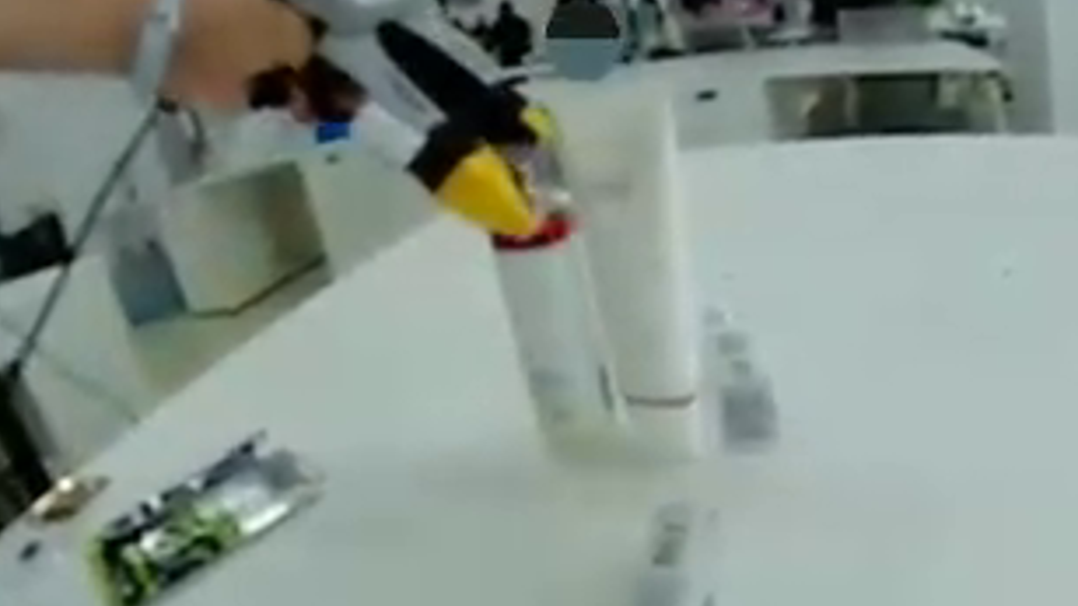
open gripper how much for the tall white tube near (621, 131)? 4.7 cm
What's the distance to the tall white tube near (621, 131) from the camera position? 30.6 cm
